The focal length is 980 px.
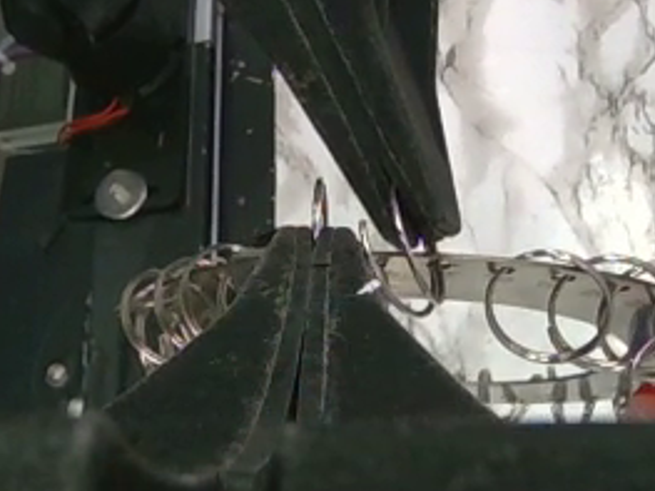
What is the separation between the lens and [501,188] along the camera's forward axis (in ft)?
1.636

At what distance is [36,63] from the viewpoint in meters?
0.603

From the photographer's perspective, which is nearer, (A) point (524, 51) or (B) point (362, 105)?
(B) point (362, 105)

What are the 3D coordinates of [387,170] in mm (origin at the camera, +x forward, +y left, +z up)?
(162, -10, 13)

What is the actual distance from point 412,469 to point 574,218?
1.529 feet

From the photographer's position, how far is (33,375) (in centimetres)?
51.9

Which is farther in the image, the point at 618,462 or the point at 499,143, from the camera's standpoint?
the point at 499,143

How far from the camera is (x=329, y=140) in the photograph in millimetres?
159

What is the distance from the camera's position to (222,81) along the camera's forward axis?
57.3cm

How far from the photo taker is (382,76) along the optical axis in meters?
0.154

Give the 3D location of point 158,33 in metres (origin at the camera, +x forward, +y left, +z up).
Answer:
(0.545, 0.095, 0.120)

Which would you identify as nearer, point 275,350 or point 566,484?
point 566,484

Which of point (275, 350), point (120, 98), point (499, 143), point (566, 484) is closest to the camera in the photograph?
point (566, 484)

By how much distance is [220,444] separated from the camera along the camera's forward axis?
2.91 inches

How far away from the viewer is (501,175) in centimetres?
50.1

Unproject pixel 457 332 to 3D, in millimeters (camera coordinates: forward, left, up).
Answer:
(475, -62, -41)

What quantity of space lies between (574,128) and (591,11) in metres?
0.075

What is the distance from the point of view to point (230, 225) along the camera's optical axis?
0.533 metres

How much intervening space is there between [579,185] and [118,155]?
0.254 metres

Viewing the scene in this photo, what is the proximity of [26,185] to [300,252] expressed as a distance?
0.470 metres

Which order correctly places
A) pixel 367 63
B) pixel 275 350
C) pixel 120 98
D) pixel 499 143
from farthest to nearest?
pixel 120 98, pixel 499 143, pixel 367 63, pixel 275 350

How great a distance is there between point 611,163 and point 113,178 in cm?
26.9

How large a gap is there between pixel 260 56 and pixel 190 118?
60 millimetres
